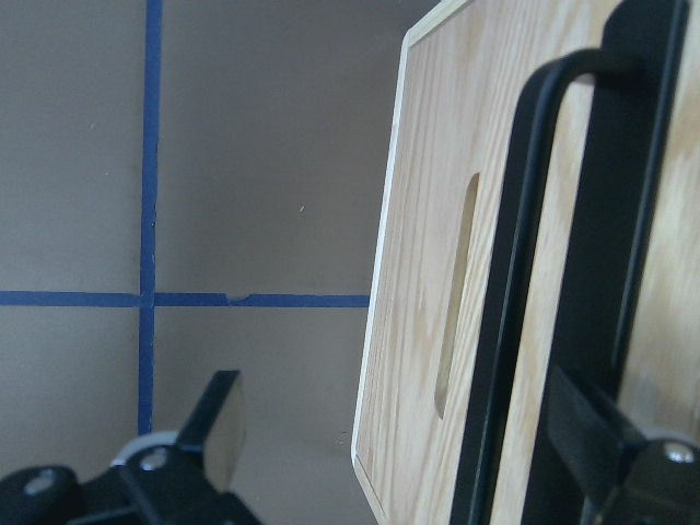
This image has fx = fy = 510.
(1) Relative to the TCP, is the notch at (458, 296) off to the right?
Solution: Yes.
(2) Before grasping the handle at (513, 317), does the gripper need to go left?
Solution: No.
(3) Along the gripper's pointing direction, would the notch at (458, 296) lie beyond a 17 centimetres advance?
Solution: No.
